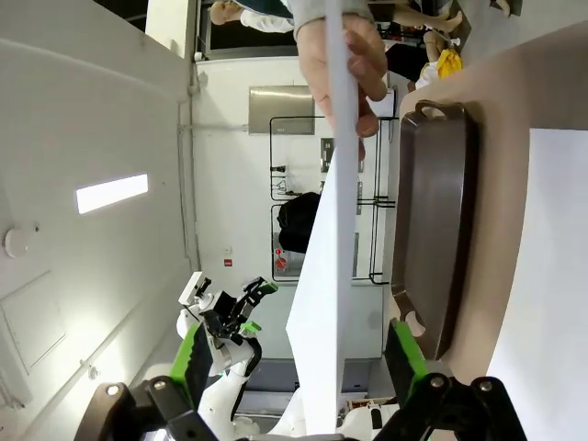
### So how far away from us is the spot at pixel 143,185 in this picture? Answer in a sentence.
In camera coordinates, the spot at pixel 143,185 has a depth of 3.07 metres.

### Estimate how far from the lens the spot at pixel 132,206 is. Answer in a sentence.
Along the camera's viewing axis, the spot at pixel 132,206 is 2.91 metres out.

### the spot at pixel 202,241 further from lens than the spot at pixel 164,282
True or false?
true

